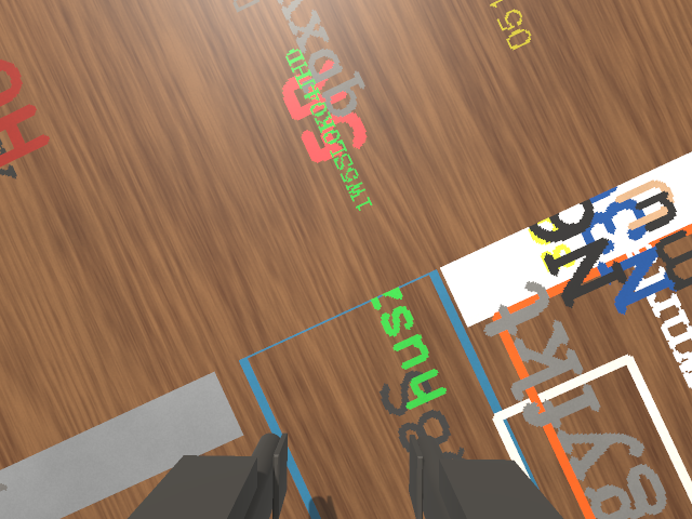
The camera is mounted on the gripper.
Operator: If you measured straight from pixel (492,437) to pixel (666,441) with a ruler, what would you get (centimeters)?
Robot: 6.5
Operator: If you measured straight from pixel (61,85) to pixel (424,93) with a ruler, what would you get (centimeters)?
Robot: 14.2
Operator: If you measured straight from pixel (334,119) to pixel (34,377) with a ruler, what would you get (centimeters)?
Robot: 15.6
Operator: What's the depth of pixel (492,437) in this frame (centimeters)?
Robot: 19.6
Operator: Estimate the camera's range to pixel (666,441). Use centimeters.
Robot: 19.3
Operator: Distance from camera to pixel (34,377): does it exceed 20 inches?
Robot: No
